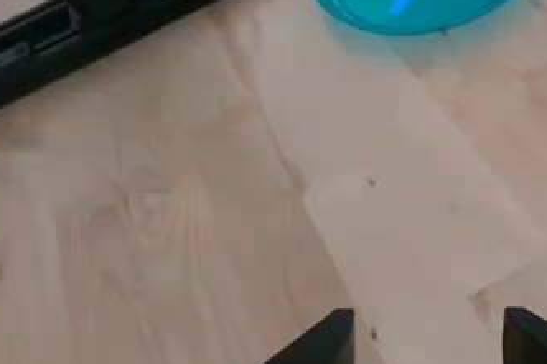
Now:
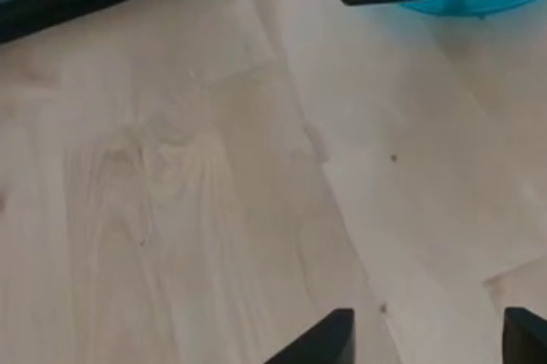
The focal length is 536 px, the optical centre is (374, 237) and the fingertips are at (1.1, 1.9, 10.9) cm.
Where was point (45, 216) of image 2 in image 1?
[41, 278]
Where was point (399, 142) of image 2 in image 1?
[376, 167]
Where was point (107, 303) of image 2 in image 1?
[106, 358]
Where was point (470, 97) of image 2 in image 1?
[440, 114]
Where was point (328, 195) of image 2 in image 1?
[310, 225]
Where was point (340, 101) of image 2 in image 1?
[314, 132]
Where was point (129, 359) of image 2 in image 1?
out of view
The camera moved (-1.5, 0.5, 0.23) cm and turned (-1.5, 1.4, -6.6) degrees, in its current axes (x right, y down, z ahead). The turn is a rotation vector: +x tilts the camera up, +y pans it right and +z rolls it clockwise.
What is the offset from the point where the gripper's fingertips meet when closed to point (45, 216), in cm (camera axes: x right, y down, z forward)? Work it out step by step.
Same point in image 1: (41, 278)
Lens distortion: small
Without the rotation = (41, 278) rotated by (1.5, -1.4, 6.6) degrees = (21, 225)
Shift in x = 21 - 45 = -24 px
Pixels from centre = 21 - 374 = -353 px
Depth = (focal length × move right - pixels from centre × move ahead) / shift = (536 × (-1.5) - (-353) × 0.23) / (-24) = (-804 - (-81.19)) / (-24) = -722.81 / (-24) = 30.1 cm
Right of the camera ≈ -18.7 cm
Down from the camera ≈ -1.2 cm
From the fingertips = (right, down, depth) - fingertips = (-18.7, -1.2, 30.1) - (1.1, 1.9, 10.9) = (-19.8, -3.1, 19.2) cm
Between the fingers? no
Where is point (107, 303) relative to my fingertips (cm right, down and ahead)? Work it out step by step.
Same point in image 1: (106, 358)
Lens distortion: small
Without the rotation = (106, 358) rotated by (1.5, -1.4, 6.6) degrees = (79, 312)
Shift in x = 79 - 107 = -28 px
Pixels from centre = 79 - 374 = -295 px
Depth = (focal length × move right - pixels from centre × move ahead) / shift = (536 × (-1.5) - (-295) × 0.23) / (-28) = (-804 - (-67.85)) / (-28) = -736.15 / (-28) = 26.3 cm
Right of the camera = (x - centre x) × depth / focal length = (107 - 374) × 26.3 / 536 = -13.1 cm
Down from the camera = (y - centre y) × depth / focal length = (303 - 237) × 26.3 / 536 = 3.2 cm
From the fingertips = (right, down, depth) - fingertips = (-13.1, 3.2, 26.3) - (1.1, 1.9, 10.9) = (-14.2, 1.3, 15.4) cm
Between the fingers? no
